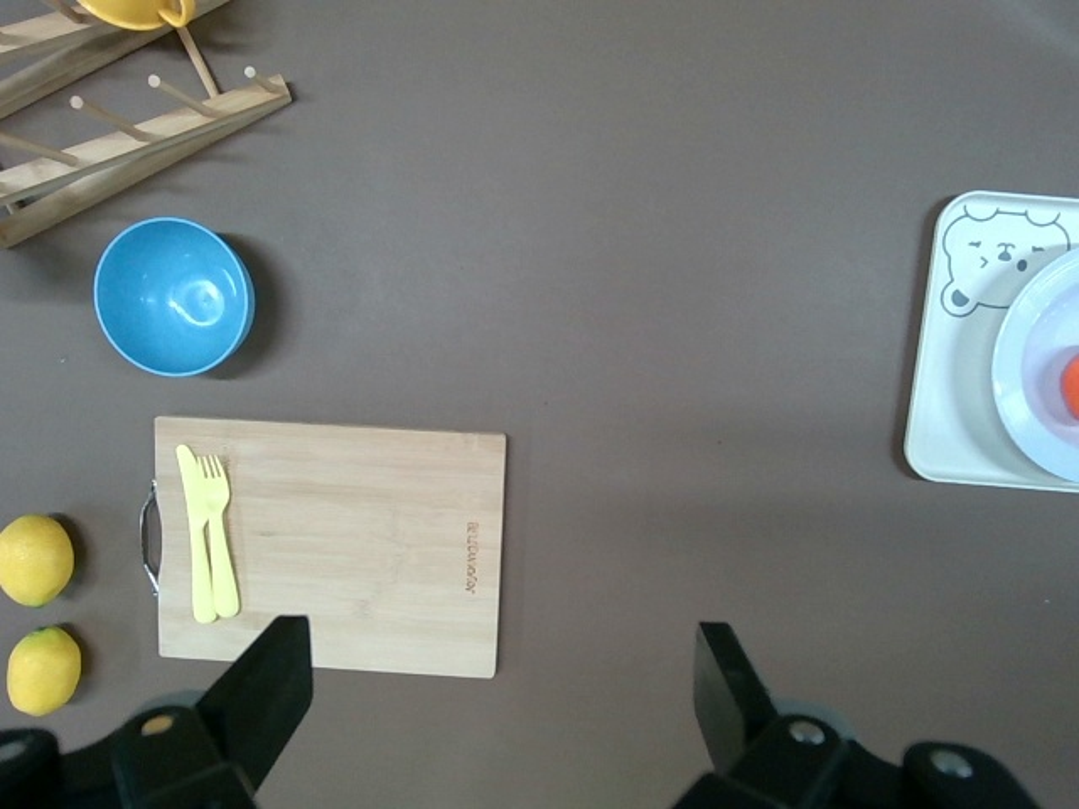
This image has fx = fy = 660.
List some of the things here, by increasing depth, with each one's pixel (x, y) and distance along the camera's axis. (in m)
- wooden mug rack: [66, 44]; 0.556 m
- yellow lemon: [36, 553]; 0.588 m
- white tray: [987, 246]; 0.589 m
- blue bowl: [171, 295]; 0.589 m
- white plate: [1039, 334]; 0.597 m
- yellow lemon: [44, 668]; 0.605 m
- yellow fork: [216, 484]; 0.608 m
- wooden cutting board: [388, 541]; 0.616 m
- yellow knife: [203, 607]; 0.619 m

